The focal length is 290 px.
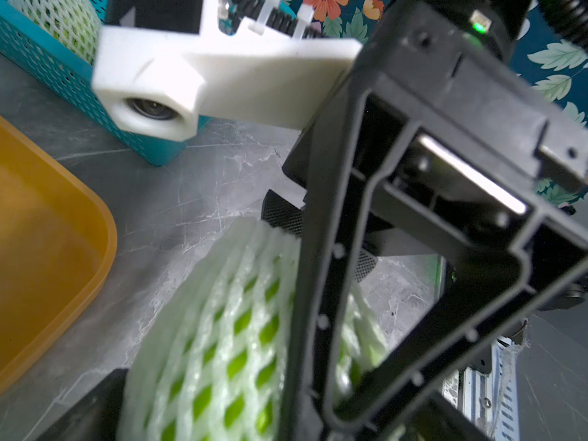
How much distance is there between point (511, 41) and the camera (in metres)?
0.103

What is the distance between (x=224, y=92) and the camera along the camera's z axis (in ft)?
0.305

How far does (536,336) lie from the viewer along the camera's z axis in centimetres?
47.5

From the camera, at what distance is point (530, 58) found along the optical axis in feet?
1.682

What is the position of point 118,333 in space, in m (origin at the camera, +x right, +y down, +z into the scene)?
(-0.148, 0.089, 0.230)

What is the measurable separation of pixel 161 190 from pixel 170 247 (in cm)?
6.2

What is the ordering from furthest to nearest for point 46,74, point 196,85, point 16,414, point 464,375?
point 464,375 → point 46,74 → point 16,414 → point 196,85

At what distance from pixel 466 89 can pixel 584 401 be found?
0.612 metres

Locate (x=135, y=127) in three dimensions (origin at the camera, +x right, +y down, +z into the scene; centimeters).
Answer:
(-5.8, -3.2, 10.0)

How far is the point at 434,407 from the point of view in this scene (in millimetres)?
80

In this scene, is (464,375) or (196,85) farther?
(464,375)

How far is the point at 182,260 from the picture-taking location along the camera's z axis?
0.279 metres

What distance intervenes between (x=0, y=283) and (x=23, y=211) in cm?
6.0

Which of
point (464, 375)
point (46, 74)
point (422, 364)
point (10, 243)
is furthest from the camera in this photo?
point (464, 375)

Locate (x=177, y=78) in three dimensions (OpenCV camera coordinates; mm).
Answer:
(-35, -40, 83)

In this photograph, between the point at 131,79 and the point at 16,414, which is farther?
the point at 16,414

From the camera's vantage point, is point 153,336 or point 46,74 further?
point 46,74

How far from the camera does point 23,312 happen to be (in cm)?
20.5

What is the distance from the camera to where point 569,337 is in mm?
511

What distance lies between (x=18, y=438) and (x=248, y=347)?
234mm

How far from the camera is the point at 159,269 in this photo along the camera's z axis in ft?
0.871

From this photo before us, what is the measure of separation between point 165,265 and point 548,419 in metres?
0.521

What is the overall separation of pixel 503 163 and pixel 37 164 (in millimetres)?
282
